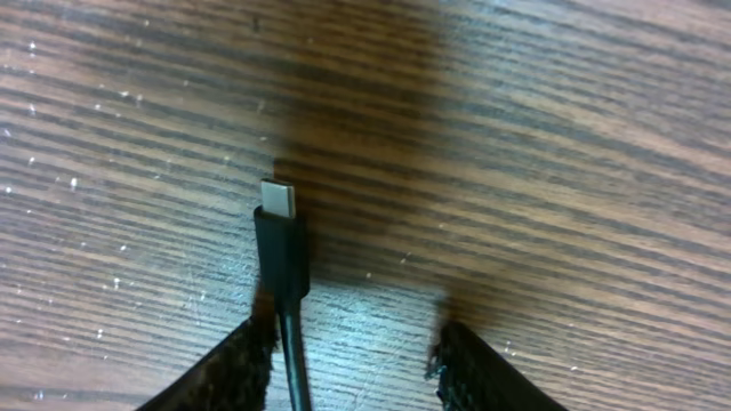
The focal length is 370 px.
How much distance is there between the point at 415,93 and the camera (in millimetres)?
74

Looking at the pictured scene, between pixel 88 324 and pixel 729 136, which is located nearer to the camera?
pixel 729 136

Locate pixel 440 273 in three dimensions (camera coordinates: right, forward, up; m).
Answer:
(0.019, 0.089, -0.017)

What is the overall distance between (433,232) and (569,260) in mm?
33

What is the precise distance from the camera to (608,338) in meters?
0.094

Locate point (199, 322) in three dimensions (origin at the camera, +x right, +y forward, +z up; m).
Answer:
(-0.043, 0.098, -0.031)

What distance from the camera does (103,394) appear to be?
109 millimetres

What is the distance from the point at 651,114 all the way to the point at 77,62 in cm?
11.6

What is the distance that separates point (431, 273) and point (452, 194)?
0.068 ft

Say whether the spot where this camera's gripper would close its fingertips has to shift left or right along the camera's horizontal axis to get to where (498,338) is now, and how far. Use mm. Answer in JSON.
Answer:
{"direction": "right", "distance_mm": 36}

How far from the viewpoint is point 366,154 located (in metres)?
0.079

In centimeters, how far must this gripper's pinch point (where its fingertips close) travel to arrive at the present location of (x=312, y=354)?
1.6

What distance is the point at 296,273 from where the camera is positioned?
0.085 metres

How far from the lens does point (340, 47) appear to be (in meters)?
0.071

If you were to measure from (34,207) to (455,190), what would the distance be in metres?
0.098

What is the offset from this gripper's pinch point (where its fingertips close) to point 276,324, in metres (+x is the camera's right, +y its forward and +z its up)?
(-0.022, 0.001, 0.003)

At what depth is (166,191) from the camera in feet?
0.274

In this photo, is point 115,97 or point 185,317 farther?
point 185,317

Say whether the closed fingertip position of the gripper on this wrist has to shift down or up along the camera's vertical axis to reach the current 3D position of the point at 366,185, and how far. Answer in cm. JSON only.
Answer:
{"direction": "up", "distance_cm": 3.9}

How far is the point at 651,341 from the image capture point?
9.4 cm

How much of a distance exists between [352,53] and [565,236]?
0.204 feet

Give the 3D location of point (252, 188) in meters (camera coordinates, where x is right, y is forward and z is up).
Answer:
(-0.024, 0.083, 0.003)

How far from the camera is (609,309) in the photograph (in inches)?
3.58

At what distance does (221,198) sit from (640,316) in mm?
106
